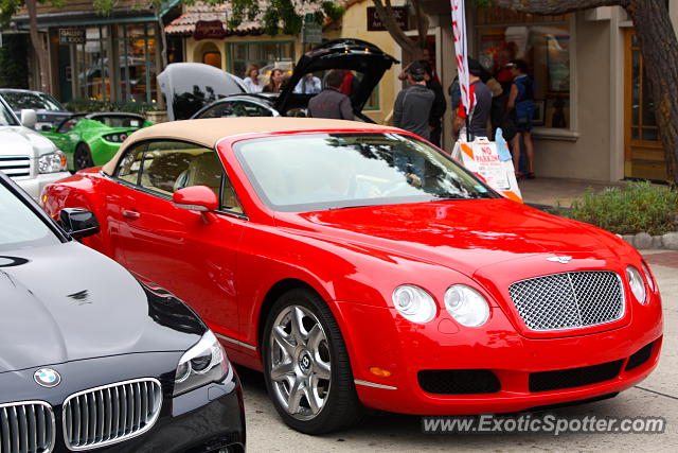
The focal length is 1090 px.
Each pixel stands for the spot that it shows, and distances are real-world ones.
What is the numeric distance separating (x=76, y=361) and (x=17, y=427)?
1.12 feet

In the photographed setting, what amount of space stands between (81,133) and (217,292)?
485 inches

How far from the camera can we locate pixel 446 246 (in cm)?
527

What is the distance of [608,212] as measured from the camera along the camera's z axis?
1085 cm

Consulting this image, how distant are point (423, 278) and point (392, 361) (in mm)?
404

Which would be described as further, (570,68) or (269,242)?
(570,68)

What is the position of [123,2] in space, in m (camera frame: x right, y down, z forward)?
(-6.59, -6.83, 33.19)

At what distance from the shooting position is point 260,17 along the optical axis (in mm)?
28000

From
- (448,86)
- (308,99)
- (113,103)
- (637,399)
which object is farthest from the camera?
(113,103)

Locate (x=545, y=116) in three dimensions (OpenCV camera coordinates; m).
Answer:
(3.37, -1.80, 17.73)

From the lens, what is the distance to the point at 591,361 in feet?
16.6

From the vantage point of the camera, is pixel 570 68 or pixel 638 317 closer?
pixel 638 317

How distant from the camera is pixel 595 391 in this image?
5.17m

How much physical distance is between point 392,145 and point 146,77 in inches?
1148

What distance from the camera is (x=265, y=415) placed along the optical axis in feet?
19.0

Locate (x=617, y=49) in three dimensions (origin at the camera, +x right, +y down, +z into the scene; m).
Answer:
(4.09, -2.60, 15.95)

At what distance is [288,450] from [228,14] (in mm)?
26680

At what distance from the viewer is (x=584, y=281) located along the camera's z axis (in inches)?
206

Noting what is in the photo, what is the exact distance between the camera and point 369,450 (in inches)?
205

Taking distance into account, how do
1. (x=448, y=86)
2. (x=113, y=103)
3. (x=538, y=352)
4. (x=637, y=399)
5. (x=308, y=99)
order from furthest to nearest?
(x=113, y=103), (x=448, y=86), (x=308, y=99), (x=637, y=399), (x=538, y=352)

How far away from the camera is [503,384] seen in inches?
196

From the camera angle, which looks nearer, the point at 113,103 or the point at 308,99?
the point at 308,99

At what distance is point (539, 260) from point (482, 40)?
14.5 meters
